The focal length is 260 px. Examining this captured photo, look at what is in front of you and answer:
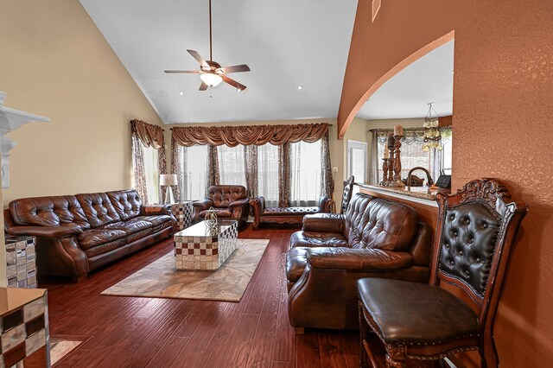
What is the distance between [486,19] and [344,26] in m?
2.96

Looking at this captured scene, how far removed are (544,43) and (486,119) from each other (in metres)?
0.38

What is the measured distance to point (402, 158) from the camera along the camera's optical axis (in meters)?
6.73

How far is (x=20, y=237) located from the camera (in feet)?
8.15

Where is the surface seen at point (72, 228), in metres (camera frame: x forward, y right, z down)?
(2.87, -2.28, 0.50)

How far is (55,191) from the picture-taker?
3580 millimetres

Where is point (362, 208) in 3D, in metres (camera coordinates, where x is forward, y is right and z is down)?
(2.74, 0.92, 0.26)

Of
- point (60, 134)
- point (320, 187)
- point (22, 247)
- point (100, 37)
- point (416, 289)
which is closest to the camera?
point (416, 289)

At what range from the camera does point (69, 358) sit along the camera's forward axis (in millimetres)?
1683

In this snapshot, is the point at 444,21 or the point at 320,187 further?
the point at 320,187

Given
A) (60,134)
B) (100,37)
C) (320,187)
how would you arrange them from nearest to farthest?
1. (60,134)
2. (100,37)
3. (320,187)

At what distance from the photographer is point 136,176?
17.0 feet

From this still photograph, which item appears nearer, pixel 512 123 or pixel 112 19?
pixel 512 123

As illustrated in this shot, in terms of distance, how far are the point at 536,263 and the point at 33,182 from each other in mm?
4750

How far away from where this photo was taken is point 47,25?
341cm

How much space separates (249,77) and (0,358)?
5.00 m

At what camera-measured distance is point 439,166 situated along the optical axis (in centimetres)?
652

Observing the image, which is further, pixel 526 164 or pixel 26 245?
pixel 26 245

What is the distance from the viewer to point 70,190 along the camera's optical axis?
150 inches

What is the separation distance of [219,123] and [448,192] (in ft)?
17.8

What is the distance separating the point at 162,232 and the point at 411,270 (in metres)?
3.91

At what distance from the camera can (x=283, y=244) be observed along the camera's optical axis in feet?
14.2

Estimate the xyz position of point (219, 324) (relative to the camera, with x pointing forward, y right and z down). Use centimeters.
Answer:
(205, -45, 112)
